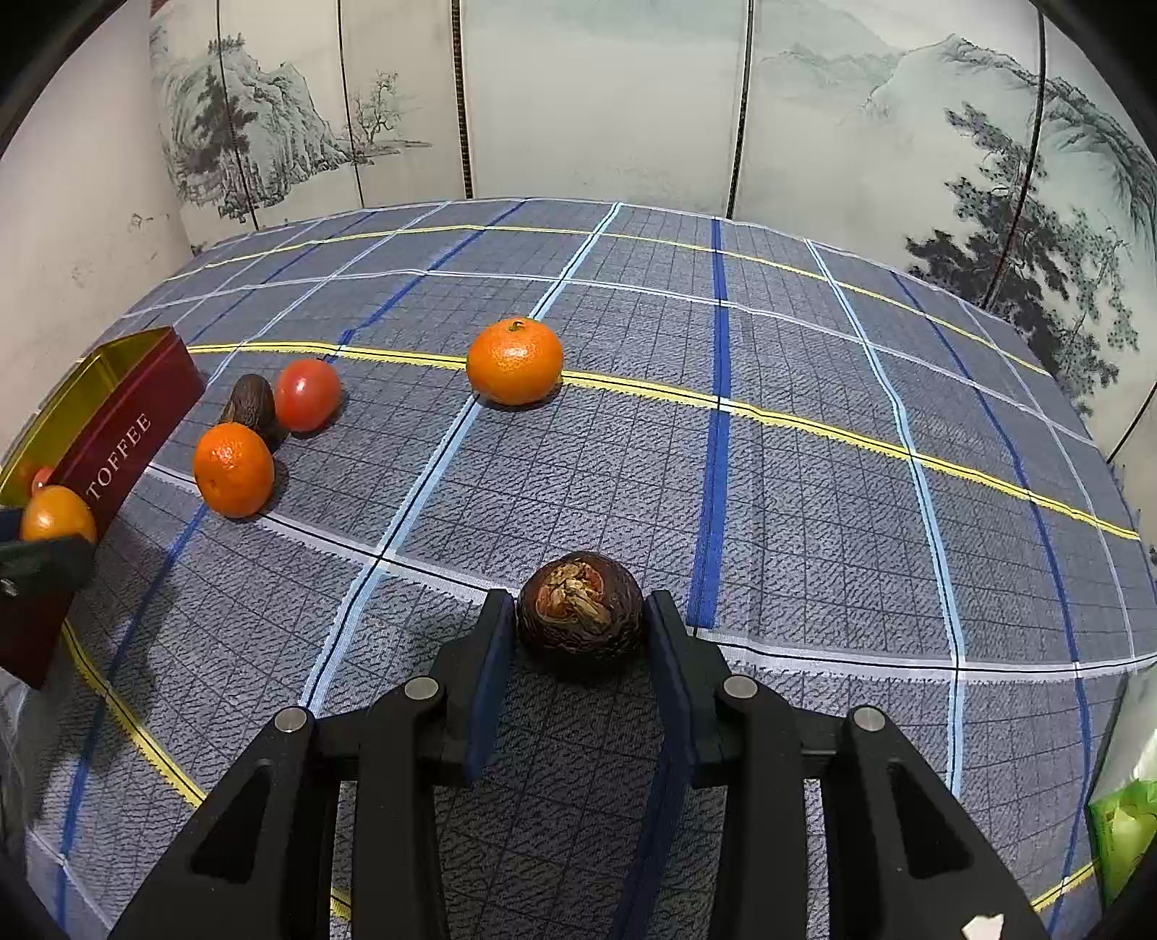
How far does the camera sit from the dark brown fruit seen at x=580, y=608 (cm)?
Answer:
10.5 centimeters
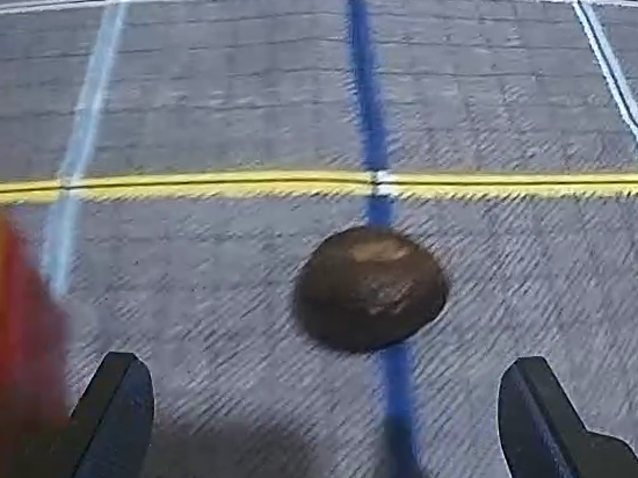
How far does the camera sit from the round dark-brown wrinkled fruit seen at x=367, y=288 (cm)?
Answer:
18.9 centimeters
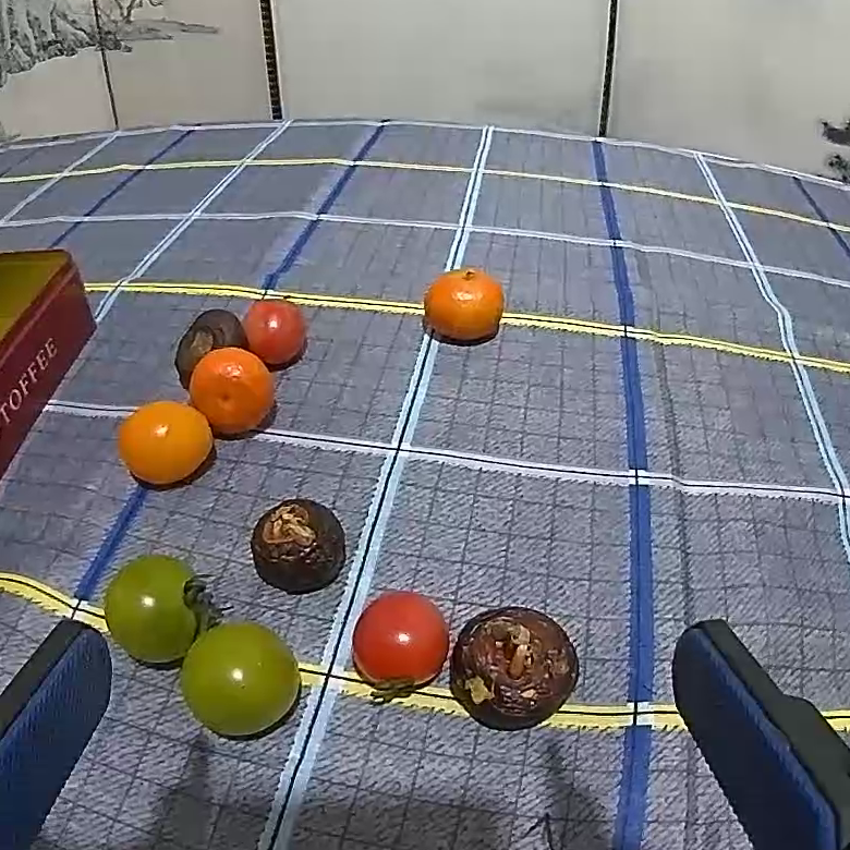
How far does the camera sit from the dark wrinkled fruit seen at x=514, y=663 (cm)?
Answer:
19.0 centimeters
